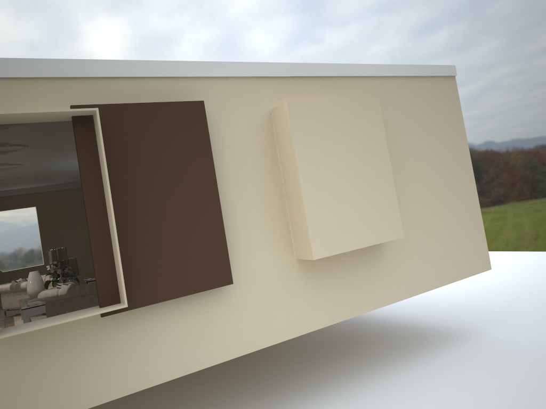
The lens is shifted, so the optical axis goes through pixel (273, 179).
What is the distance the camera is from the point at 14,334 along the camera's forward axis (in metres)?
2.82

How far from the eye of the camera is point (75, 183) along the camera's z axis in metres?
11.2

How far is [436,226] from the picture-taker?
5078 mm

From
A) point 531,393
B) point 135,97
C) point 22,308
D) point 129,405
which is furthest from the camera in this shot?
point 22,308

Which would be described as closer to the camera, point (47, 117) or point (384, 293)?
point (47, 117)

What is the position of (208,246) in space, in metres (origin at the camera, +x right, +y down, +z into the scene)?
(-0.49, 0.52, 3.64)

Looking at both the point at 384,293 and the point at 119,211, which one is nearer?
the point at 119,211

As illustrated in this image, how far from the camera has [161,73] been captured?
375 centimetres

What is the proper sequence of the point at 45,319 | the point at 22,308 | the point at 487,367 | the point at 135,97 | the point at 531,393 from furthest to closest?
the point at 22,308 → the point at 487,367 → the point at 531,393 → the point at 135,97 → the point at 45,319

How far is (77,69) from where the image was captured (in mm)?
3434

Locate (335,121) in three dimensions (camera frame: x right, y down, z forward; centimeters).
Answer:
(55, -52, 422)

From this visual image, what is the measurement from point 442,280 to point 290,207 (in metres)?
2.05

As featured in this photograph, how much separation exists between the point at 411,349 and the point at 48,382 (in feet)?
12.5

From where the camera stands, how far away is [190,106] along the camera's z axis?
371cm

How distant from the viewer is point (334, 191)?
4.11 metres

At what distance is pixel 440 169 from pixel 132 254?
3.47 m

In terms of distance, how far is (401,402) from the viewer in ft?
13.4

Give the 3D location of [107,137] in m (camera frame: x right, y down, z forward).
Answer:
(-1.18, -0.30, 3.37)

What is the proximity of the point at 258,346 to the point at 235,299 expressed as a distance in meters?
0.45

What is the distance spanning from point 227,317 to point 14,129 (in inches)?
128

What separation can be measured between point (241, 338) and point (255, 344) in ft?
0.46

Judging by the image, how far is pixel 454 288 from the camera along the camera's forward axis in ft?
25.6
